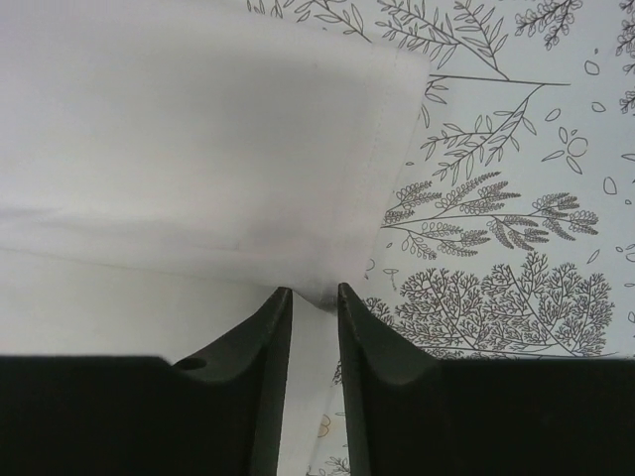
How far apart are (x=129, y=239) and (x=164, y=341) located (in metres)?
0.05

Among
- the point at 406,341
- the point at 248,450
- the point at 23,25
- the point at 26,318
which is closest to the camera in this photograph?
the point at 248,450

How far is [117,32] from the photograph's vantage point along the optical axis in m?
0.13

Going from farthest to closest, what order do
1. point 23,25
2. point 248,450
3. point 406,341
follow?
point 23,25
point 406,341
point 248,450

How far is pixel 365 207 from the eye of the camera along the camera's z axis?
0.521ft

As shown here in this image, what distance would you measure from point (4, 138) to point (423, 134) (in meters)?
0.16

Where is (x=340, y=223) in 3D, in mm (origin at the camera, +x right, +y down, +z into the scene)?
(9, -8, 160)

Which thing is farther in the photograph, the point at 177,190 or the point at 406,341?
the point at 177,190

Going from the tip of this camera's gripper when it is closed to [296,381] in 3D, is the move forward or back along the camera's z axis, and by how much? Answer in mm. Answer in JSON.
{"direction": "forward", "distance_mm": 37}

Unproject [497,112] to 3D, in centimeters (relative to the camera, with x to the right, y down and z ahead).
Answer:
(7.0, -5.0, 15.0)

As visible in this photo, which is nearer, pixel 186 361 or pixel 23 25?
pixel 186 361

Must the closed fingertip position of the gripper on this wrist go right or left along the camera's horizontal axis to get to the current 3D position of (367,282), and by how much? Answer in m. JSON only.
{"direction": "right", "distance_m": 0.023}

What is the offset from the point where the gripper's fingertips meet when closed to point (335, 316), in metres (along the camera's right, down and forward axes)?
(0.009, 0.014, 0.026)

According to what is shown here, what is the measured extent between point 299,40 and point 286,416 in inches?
6.59

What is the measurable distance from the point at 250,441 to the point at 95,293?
126 mm

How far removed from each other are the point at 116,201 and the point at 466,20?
5.84 inches

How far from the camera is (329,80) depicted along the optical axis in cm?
14.2

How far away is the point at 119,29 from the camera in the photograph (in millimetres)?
133

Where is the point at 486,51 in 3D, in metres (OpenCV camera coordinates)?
(0.062, -0.071, 0.142)

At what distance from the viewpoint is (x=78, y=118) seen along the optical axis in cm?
14.2

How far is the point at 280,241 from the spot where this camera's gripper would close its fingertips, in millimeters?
27

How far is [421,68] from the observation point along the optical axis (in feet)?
0.47

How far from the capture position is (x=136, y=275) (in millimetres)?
164

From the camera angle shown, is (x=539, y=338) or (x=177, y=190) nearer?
(x=177, y=190)

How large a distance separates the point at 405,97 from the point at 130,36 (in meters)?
0.10

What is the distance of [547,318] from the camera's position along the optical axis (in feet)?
0.60

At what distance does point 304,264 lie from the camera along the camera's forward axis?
0.17 metres
